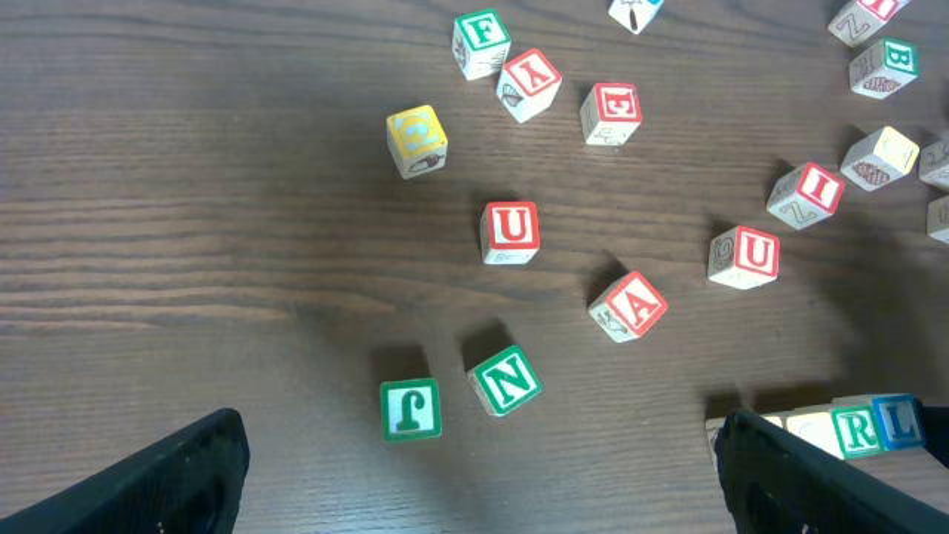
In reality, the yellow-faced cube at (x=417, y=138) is 3.5 cm wide.
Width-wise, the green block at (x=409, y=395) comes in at 2.9 cm.
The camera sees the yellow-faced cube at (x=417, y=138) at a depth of 29.5 cm.
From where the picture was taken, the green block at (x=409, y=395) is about 25.3 cm away.
